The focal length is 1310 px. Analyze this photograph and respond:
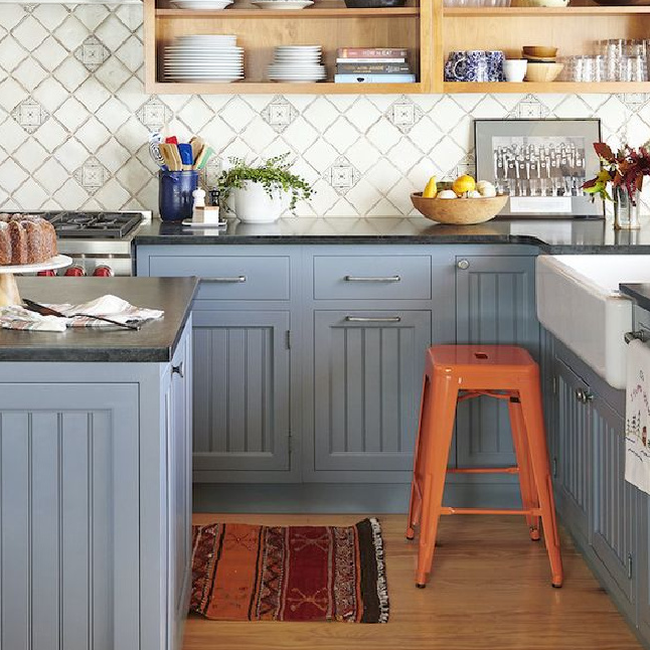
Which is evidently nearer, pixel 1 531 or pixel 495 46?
pixel 1 531

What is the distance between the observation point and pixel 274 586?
12.5ft

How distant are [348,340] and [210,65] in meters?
1.21

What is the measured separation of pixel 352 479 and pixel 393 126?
1450 millimetres

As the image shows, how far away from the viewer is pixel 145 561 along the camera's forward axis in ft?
8.10

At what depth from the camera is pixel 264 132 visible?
516 centimetres

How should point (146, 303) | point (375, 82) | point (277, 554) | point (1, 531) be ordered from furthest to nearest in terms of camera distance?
point (375, 82)
point (277, 554)
point (146, 303)
point (1, 531)

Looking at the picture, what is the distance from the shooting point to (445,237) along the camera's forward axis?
4.46 metres

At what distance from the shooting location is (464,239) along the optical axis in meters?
4.48

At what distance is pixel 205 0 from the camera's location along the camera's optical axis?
4865 millimetres

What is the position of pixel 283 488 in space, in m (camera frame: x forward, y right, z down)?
(4.62, -0.15, 0.58)

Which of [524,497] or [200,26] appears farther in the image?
[200,26]

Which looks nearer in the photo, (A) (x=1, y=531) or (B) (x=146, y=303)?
(A) (x=1, y=531)

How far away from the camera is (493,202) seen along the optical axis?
4666mm

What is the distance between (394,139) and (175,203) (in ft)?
3.01

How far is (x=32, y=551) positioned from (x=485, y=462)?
2.39m

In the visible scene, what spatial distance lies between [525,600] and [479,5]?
7.63 feet

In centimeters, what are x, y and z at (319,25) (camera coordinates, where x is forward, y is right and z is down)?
(515, -2, -118)

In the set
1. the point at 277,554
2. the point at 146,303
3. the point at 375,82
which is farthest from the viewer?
the point at 375,82

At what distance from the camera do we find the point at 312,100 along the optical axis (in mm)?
5158

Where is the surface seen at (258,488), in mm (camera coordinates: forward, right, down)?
(4635, -237, 577)

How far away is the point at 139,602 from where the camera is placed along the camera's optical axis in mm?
2478

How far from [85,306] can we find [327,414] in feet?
6.14
